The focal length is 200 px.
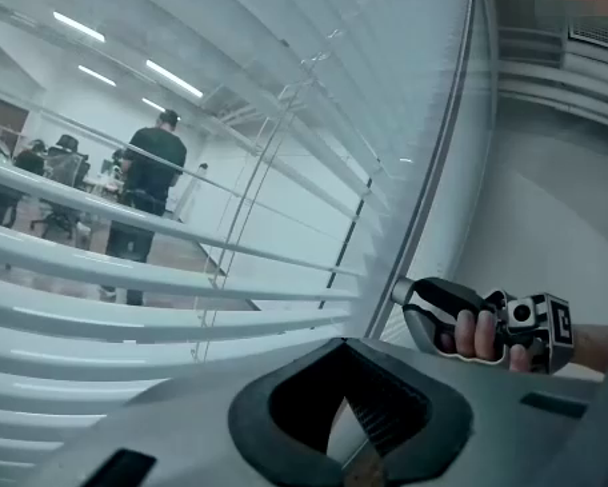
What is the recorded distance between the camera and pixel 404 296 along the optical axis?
18.8 cm

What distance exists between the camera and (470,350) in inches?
5.46

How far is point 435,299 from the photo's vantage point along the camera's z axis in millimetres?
178

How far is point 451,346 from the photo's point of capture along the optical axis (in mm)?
157

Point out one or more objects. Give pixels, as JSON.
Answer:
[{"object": "slats", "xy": [116, 272]}]
